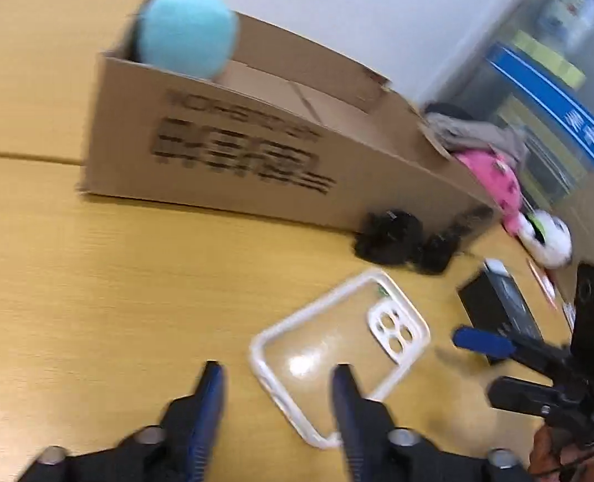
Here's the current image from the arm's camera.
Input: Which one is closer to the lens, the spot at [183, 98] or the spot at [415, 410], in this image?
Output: the spot at [183, 98]
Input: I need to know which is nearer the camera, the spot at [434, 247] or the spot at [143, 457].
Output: the spot at [143, 457]
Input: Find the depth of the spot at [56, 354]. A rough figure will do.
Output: 11 cm
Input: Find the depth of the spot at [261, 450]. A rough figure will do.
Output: 14 cm
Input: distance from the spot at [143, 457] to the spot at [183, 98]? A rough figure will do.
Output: 15 cm
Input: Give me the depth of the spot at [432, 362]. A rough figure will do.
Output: 24 cm
